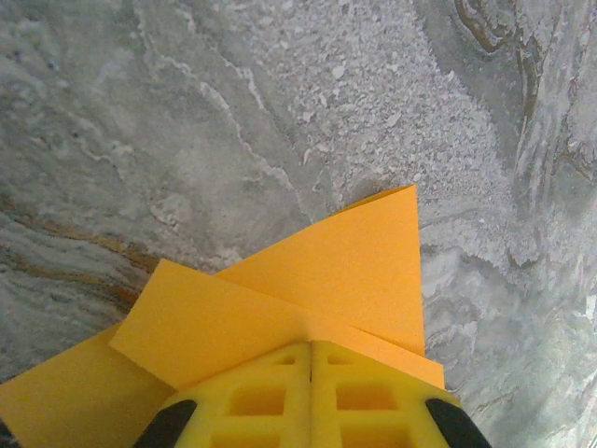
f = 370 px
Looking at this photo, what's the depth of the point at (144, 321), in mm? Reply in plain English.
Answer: The point at (144, 321) has a depth from the camera of 66 mm.
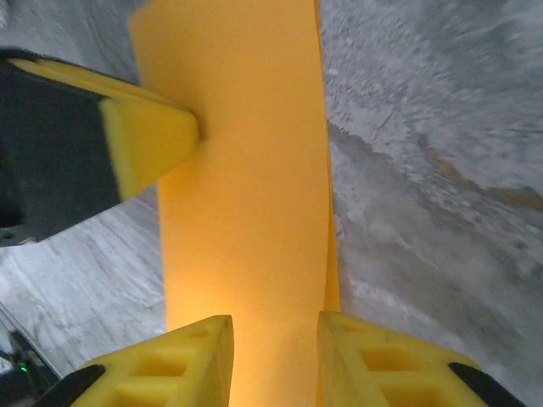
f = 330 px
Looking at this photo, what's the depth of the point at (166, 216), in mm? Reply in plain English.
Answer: The point at (166, 216) has a depth from the camera of 173 mm.
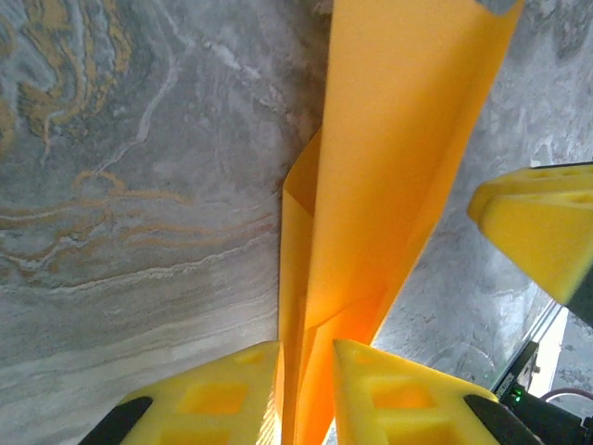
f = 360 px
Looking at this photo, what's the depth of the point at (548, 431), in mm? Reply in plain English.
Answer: The point at (548, 431) has a depth from the camera of 335 mm.
